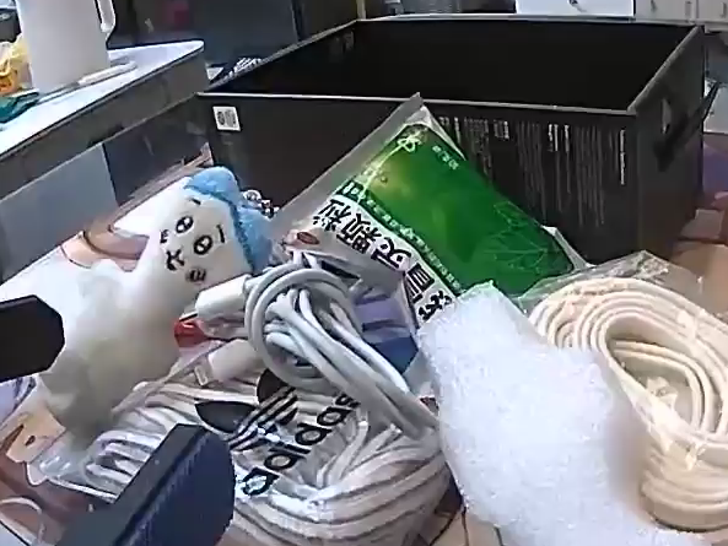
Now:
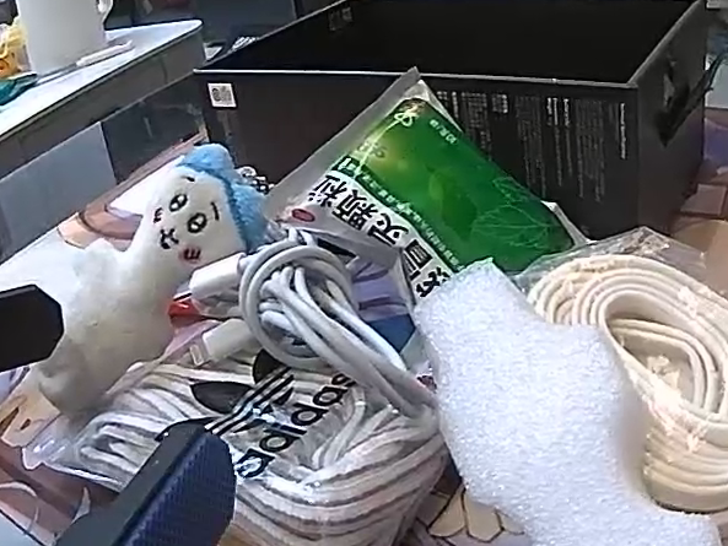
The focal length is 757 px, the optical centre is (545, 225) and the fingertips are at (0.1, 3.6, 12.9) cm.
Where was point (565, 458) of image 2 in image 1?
[562, 478]
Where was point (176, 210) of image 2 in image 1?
[182, 232]
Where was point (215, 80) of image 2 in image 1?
[219, 103]
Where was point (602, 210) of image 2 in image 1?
[601, 234]
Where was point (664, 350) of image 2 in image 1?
[663, 371]
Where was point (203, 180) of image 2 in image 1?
[209, 203]
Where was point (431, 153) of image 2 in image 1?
[434, 179]
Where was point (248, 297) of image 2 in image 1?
[253, 318]
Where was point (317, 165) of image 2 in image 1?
[321, 189]
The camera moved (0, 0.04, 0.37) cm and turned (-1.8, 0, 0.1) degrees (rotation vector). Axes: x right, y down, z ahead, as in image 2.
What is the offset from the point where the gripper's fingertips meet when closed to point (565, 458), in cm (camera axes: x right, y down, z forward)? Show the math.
Match in image 1: (562, 478)
Lens distortion: small
With the camera's turn undone = (562, 478) rotated by (1.8, 0, -0.1) degrees = (562, 452)
Shift in y = 452 - 458 = -6 px, too small to triangulate
Depth: about 13.8 cm
Right of the camera: about 0.4 cm
Down from the camera: about 4.4 cm
Offset = (right, down, depth) - fingertips = (0.4, 4.4, 13.8) - (0.1, 3.6, 12.9) = (0.3, 0.8, 0.9) cm
If I closed now, would that point be between the fingertips? maybe
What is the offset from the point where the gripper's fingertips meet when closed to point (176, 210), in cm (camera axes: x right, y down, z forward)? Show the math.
Match in image 1: (182, 232)
Lens distortion: too large to triangulate
Depth: about 19.7 cm
Right of the camera: about -10.5 cm
Down from the camera: about -0.4 cm
Offset = (right, down, depth) - fingertips = (-10.5, -0.4, 19.7) - (0.1, 3.6, 12.9) = (-10.6, -4.0, 6.8) cm
If I closed now, would that point be between the fingertips? no
